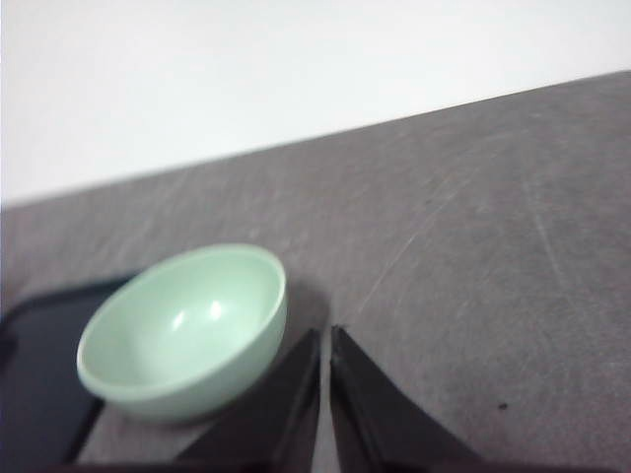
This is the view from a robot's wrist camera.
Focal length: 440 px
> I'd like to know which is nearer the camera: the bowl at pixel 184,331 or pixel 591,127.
The bowl at pixel 184,331.
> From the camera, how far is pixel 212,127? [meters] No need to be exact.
Roughly 0.72 meters.
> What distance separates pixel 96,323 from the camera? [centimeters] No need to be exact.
Roughly 31 centimeters.
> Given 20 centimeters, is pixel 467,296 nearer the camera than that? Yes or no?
No.
